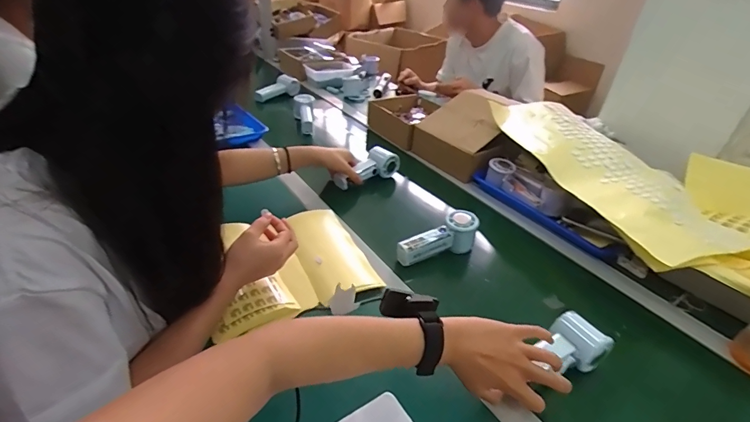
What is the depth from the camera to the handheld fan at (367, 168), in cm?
90.6
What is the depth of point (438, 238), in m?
0.662
